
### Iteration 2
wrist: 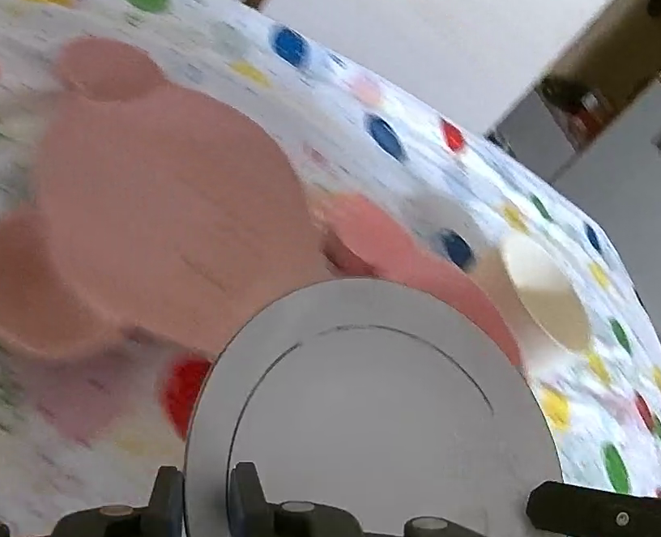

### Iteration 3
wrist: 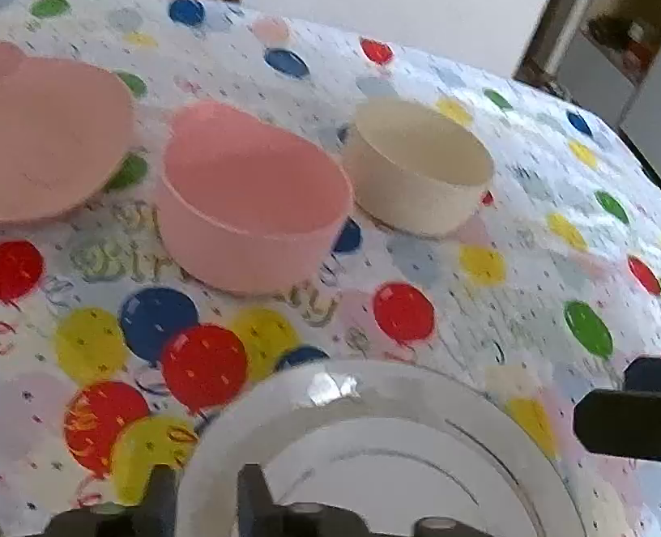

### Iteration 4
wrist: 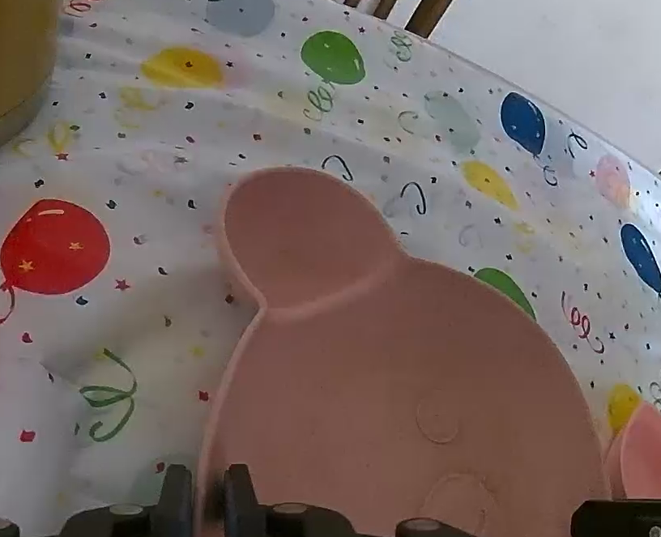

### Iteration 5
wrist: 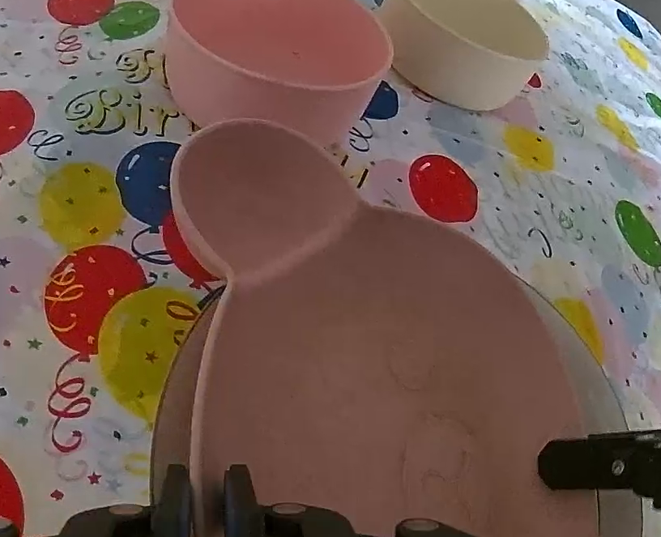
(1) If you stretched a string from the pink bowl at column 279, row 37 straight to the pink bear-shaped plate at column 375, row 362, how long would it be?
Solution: 19.7 centimeters
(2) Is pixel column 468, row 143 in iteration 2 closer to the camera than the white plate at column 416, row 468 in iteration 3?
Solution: no
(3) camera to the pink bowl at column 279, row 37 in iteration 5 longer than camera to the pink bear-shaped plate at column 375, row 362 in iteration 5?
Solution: yes
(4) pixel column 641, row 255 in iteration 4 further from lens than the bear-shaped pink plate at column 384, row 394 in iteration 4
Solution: yes
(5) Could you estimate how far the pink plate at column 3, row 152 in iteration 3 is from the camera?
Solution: 37.0 centimeters
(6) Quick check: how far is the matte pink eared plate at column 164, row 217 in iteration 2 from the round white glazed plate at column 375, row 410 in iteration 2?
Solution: 18.9 centimeters
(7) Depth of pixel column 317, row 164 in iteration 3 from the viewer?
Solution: 37.8 centimeters
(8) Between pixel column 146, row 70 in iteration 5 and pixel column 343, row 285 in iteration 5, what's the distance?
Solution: 17.8 centimeters
